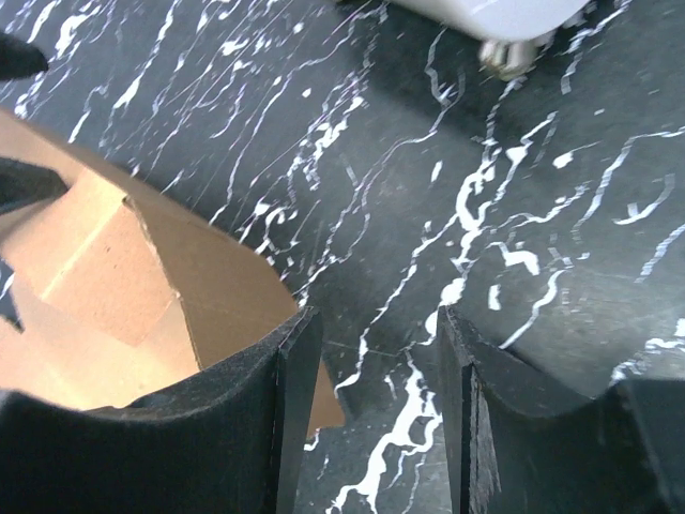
Do we move right or left to line up with the cardboard at <148, 297>? Tell me briefly.
Should be left.
From the camera, how far is the cardboard at <148, 297>? Tell me briefly.
About 20cm.
